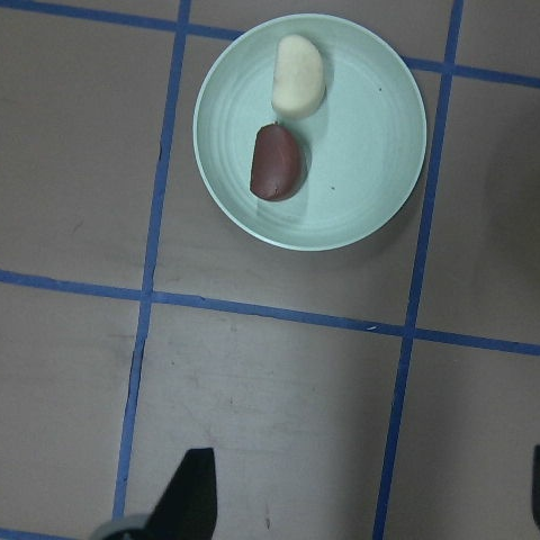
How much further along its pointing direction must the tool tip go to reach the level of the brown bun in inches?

11.2 in forward.

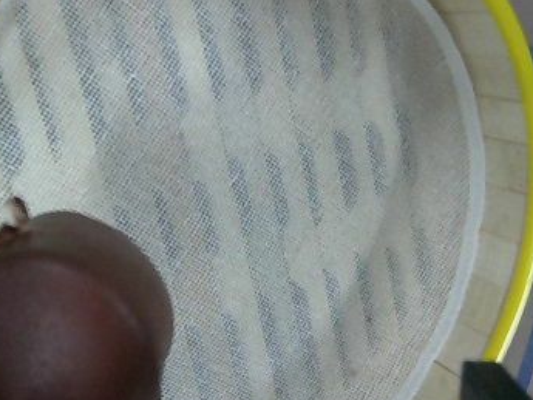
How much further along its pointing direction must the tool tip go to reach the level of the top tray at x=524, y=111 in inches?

3.5 in forward.

